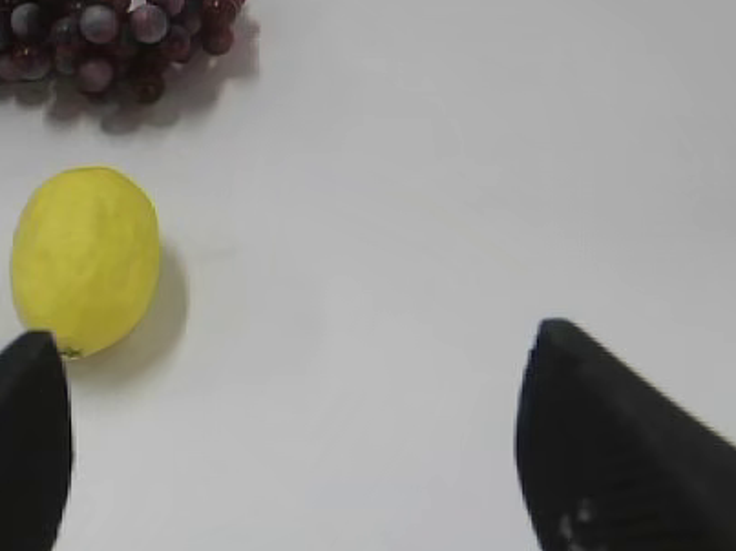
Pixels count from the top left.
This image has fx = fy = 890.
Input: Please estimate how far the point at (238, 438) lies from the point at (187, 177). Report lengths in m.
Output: 0.136 m
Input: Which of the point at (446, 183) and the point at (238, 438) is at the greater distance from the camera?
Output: the point at (446, 183)
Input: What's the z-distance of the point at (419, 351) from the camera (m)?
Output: 0.381 m
